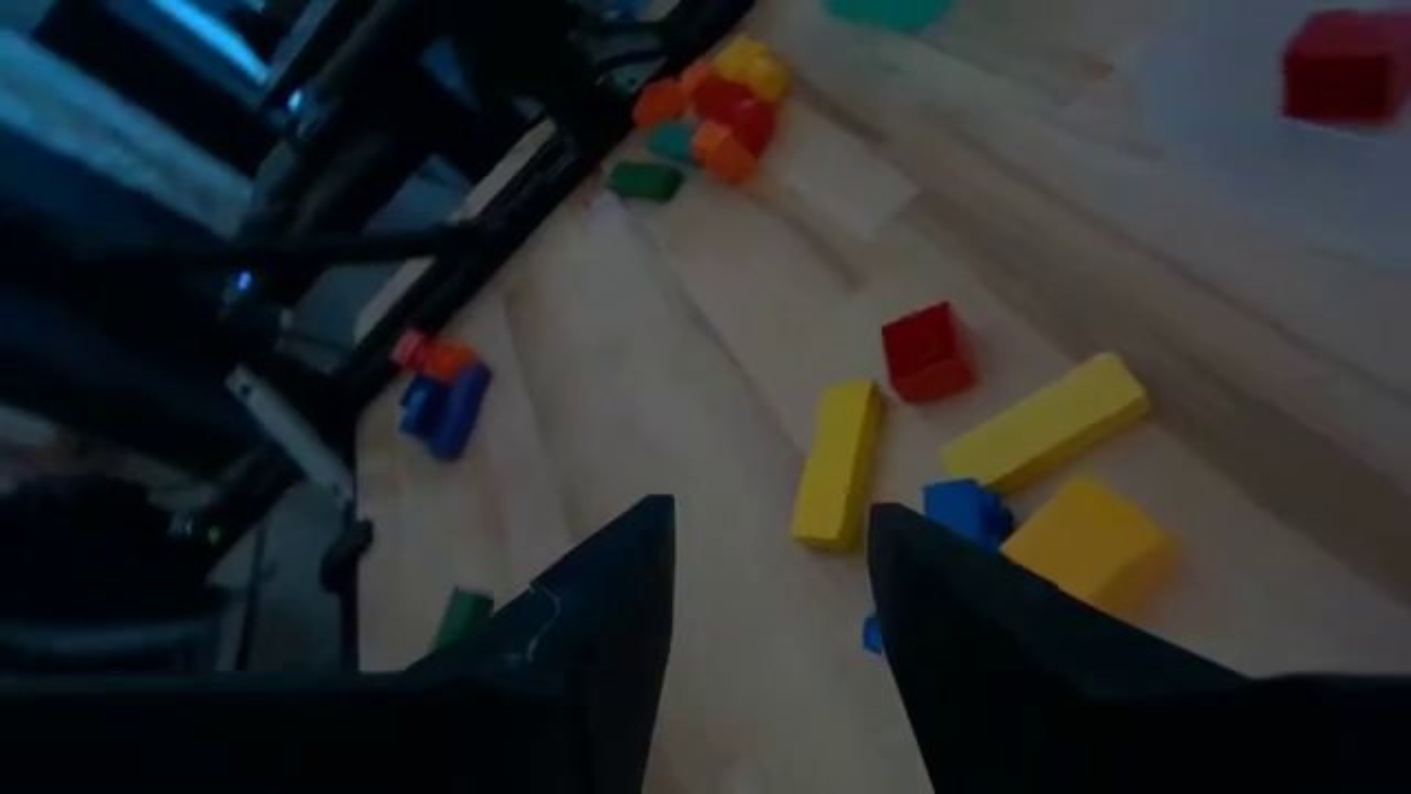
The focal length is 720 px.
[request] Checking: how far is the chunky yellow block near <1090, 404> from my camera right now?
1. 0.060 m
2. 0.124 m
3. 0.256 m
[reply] 3. 0.256 m
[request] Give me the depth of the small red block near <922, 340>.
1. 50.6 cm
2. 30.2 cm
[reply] 2. 30.2 cm
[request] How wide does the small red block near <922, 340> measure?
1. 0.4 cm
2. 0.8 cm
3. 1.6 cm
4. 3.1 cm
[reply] 4. 3.1 cm
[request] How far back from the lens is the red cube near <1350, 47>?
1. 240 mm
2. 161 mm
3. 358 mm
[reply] 1. 240 mm
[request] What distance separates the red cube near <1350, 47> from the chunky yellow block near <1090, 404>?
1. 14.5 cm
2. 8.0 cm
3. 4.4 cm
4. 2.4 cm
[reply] 1. 14.5 cm
